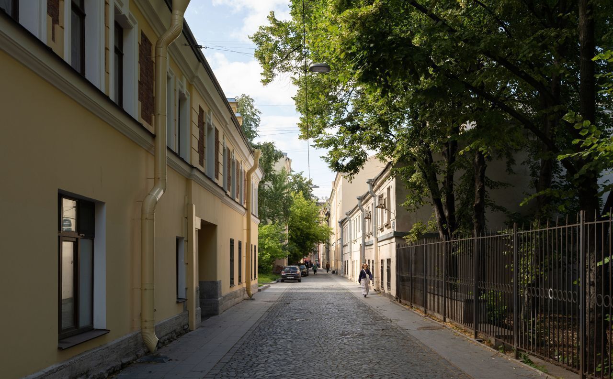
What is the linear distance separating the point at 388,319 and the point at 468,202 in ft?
20.8

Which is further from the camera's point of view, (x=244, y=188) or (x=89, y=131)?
(x=244, y=188)

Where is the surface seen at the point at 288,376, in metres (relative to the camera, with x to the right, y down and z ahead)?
(-0.27, 2.73, 8.53)

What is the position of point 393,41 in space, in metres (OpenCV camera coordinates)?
(1.57, -2.69, 10.62)

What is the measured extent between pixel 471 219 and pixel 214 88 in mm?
10280

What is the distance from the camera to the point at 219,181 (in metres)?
19.1

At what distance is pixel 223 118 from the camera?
19641 millimetres

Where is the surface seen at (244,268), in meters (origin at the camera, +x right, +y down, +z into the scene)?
(-2.78, 3.60, 26.55)

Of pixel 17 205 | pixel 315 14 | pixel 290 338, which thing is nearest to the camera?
pixel 17 205

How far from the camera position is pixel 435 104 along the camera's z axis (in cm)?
1326

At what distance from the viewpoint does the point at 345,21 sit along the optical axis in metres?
11.4

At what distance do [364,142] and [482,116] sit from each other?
9.85 meters

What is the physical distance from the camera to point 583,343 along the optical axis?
7.29 meters

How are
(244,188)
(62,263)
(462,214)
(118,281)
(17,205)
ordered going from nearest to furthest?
1. (17,205)
2. (62,263)
3. (118,281)
4. (462,214)
5. (244,188)

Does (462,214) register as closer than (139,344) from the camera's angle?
No

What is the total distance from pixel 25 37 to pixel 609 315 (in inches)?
274

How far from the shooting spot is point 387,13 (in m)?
12.3

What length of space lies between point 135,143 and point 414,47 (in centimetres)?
531

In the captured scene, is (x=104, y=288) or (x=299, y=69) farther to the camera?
(x=299, y=69)

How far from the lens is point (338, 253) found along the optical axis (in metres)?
74.9

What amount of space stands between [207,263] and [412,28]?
31.2 ft

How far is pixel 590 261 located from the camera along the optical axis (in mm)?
7480

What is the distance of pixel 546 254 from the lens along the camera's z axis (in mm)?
9148
